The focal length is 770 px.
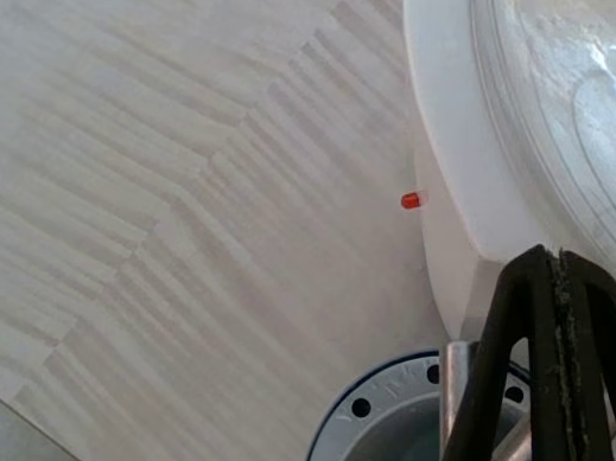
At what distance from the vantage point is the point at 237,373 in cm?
38.3

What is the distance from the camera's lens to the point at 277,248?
1.291 ft

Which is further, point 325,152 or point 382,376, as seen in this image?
point 325,152

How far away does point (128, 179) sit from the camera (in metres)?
0.415

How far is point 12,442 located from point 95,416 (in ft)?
2.891

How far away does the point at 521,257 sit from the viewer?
0.411 ft

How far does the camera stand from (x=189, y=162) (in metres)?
0.411

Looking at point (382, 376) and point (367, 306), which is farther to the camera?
point (367, 306)

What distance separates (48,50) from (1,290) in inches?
4.92

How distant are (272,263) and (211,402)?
0.239 ft

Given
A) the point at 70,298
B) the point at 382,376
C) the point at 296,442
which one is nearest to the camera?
the point at 382,376

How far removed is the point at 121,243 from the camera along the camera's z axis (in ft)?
1.337

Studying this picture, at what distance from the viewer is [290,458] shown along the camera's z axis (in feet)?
1.210

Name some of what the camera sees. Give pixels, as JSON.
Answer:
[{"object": "tap", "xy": [455, 383]}]

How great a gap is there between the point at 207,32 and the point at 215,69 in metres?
0.021

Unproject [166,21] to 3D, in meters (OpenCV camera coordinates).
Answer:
(-0.069, -0.106, 0.432)

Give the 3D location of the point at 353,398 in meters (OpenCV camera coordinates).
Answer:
(0.019, 0.071, 0.324)

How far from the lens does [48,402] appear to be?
395mm
